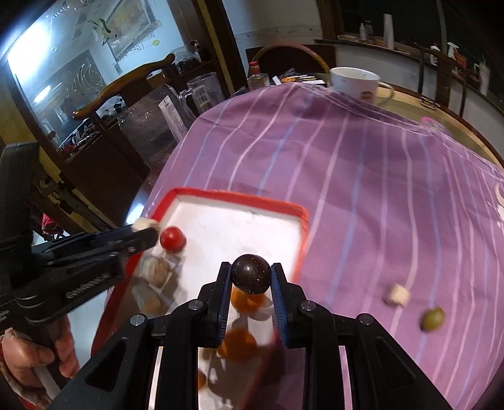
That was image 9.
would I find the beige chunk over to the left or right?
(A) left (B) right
B

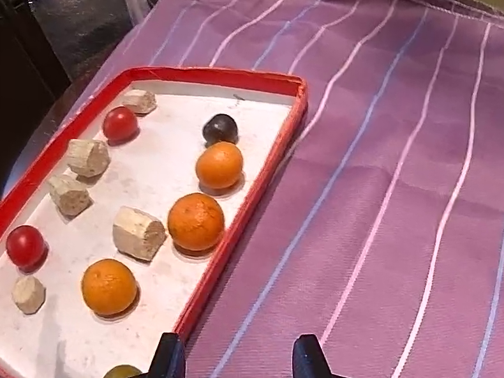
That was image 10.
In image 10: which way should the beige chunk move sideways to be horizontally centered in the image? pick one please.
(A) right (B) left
A

